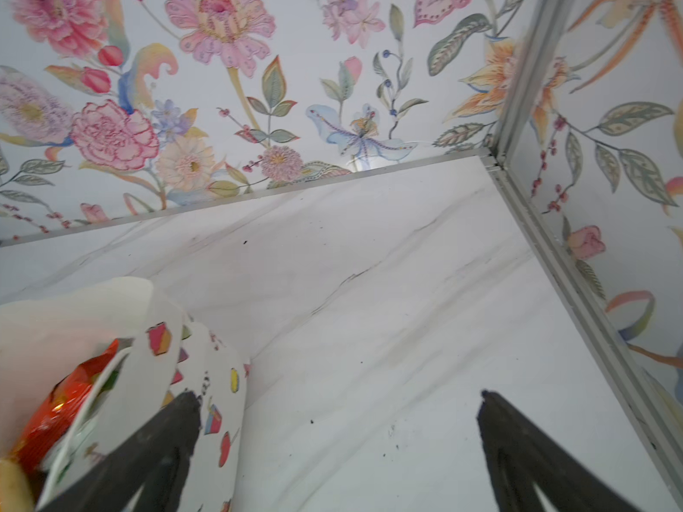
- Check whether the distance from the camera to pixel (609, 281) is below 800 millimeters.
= yes
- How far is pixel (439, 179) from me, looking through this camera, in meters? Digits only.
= 0.570
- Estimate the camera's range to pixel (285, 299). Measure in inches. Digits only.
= 19.0
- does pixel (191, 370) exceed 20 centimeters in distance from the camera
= yes
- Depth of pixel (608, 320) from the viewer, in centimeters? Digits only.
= 44.5
